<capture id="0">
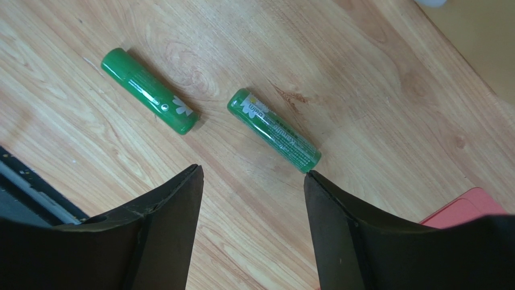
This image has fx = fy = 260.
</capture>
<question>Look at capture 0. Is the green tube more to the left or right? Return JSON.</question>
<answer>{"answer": "left"}</answer>
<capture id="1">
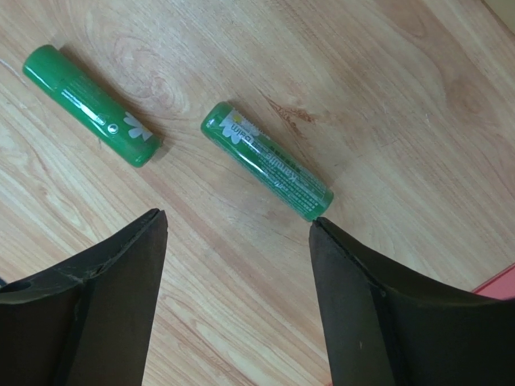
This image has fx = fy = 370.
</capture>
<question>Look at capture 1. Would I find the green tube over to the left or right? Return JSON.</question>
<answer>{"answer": "left"}</answer>
